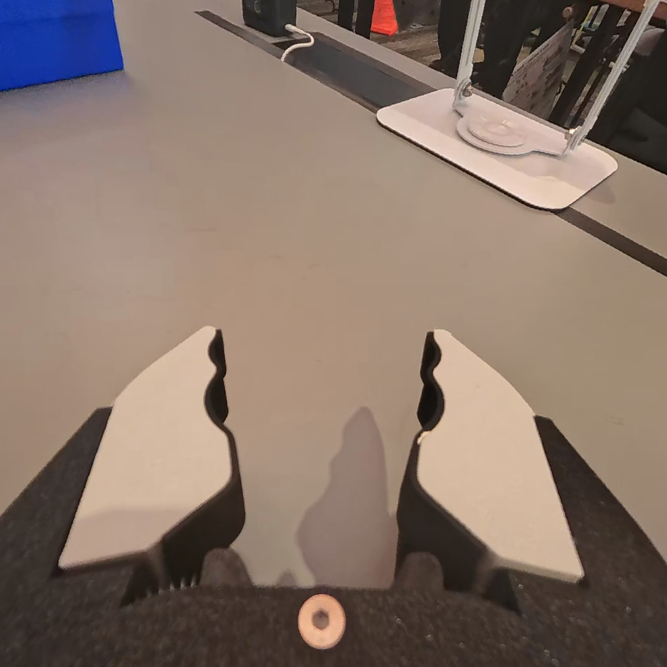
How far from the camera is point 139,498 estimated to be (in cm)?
6.6

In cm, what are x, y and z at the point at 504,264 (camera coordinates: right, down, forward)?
(13.0, -5.1, 29.8)

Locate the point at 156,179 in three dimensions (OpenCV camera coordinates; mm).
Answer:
(-146, -125, 321)

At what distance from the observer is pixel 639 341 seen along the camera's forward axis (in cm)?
26.1

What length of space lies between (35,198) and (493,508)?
14.17 inches

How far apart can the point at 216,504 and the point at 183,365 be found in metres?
0.047

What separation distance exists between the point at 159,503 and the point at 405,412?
158 mm

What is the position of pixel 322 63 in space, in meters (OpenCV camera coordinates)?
(-0.016, -0.353, 0.529)

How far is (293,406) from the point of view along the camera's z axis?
0.201m

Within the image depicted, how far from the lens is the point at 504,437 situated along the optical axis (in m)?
0.083

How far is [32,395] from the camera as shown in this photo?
0.188 metres

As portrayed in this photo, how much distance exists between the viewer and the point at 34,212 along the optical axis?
277mm

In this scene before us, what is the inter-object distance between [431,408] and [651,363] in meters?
0.233

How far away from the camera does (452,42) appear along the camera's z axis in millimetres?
2250

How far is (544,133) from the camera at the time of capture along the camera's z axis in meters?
0.446

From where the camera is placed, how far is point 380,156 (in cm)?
38.6
